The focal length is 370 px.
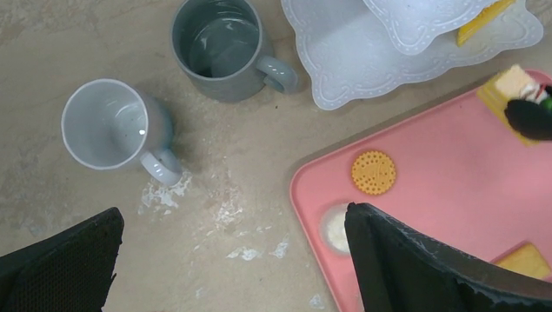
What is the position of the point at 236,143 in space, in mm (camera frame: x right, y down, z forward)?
(-46, -14, 427)

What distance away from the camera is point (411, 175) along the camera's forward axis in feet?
1.359

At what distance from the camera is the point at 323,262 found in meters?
0.417

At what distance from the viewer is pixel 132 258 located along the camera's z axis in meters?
0.430

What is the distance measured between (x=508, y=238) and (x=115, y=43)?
0.495 m

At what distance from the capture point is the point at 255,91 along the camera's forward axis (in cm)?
41.4

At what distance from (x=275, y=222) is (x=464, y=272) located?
34.9 centimetres

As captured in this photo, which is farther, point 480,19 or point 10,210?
point 10,210

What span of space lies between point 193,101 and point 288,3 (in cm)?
15.3

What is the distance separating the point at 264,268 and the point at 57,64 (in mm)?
349

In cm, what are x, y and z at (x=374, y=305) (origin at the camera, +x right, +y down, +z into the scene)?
(3.2, 4.9, 12.6)

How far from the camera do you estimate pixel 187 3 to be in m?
0.348

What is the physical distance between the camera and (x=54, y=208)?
0.436 m

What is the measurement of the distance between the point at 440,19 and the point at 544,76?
210mm

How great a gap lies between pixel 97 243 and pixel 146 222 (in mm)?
327

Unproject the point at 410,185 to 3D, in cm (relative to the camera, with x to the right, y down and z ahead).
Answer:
(14.6, 3.2, 41.4)

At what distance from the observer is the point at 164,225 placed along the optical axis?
0.429 metres

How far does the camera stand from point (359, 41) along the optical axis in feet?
1.373

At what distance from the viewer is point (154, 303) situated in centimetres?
42.7

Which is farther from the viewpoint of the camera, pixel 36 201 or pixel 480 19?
pixel 36 201
